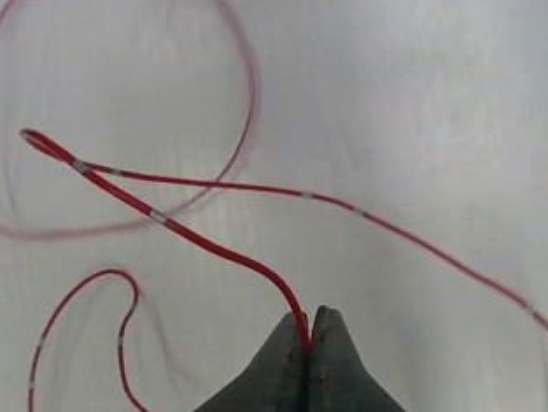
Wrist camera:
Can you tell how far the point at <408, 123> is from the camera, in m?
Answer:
around 0.217 m
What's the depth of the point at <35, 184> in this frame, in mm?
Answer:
around 241 mm
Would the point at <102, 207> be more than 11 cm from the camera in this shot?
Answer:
yes
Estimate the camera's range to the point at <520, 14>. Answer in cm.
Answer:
around 21.1 cm
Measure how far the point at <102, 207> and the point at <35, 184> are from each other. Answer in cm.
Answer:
around 2.5 cm
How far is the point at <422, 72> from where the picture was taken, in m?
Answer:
around 0.216 m
